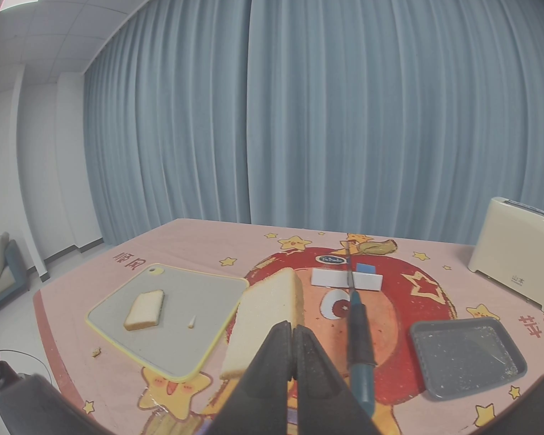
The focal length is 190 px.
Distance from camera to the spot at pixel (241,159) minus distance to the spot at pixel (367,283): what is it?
82.4 cm
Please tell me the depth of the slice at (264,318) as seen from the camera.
10.2 cm
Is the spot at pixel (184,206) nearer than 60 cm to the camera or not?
no
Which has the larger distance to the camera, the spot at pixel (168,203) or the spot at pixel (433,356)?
the spot at pixel (168,203)
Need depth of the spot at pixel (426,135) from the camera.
68.5 cm
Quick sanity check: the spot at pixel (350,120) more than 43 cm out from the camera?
yes
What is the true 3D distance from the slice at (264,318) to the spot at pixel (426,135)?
106.0 cm
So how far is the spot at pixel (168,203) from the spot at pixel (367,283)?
159.0 cm
